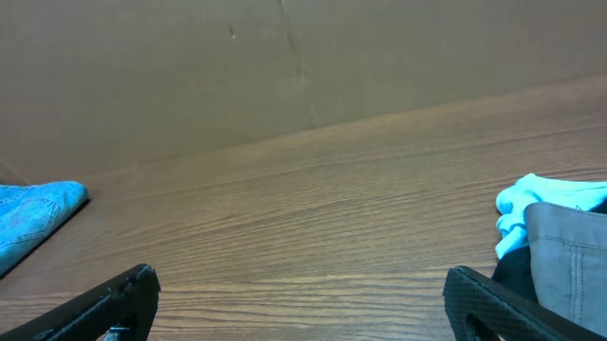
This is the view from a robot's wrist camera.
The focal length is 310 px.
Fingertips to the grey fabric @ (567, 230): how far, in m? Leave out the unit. 0.251
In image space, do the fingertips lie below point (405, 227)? yes
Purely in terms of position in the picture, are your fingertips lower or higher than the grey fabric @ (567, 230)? lower
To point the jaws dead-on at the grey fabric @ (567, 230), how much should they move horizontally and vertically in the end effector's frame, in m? right 0.206; down 0.070
